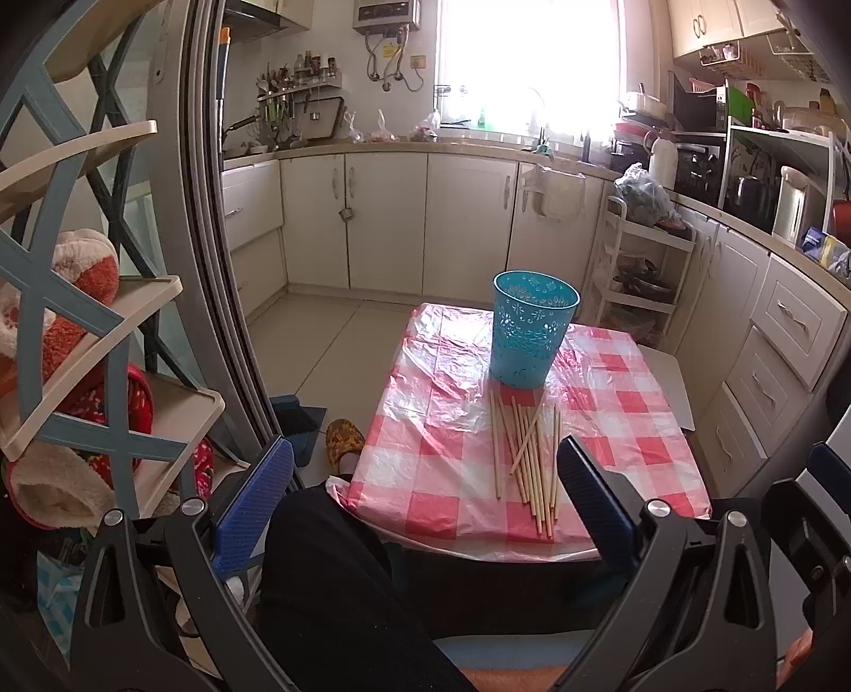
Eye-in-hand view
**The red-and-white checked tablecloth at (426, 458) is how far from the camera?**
0.397 metres.

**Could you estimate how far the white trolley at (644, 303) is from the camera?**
1.074 metres.

